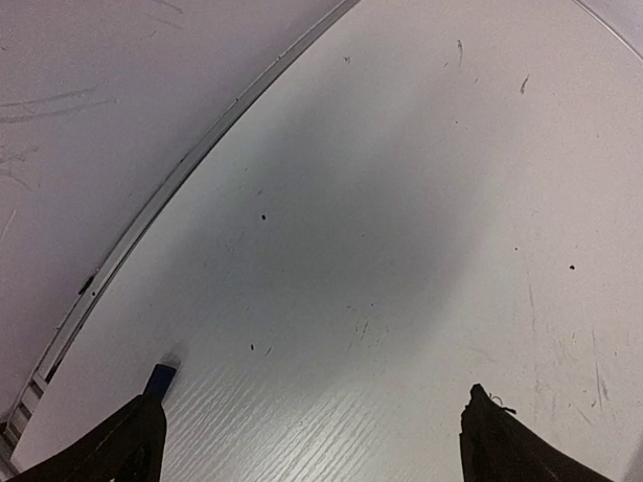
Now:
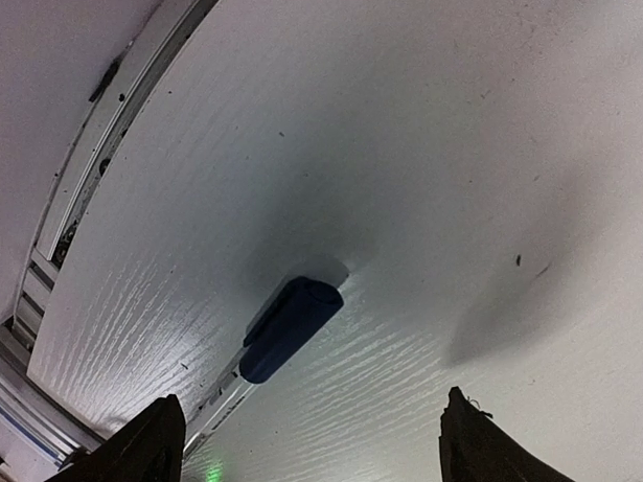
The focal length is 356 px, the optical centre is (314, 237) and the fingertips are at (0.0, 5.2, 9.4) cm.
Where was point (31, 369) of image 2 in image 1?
[15, 456]
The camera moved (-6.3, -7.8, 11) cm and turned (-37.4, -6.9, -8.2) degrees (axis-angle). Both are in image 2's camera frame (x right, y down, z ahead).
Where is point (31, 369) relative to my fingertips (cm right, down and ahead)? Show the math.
In image 1: (15, 456)
Lens distortion: too large to triangulate
Estimated depth ≈ 15.4 cm
Right of the camera ≈ -16.6 cm
Down from the camera ≈ 7.8 cm
Offset = (right, down, depth) - fingertips = (-16.6, 7.8, 15.4) - (0.0, 5.2, 9.4) = (-16.6, 2.6, 6.0) cm
Between the fingers? no
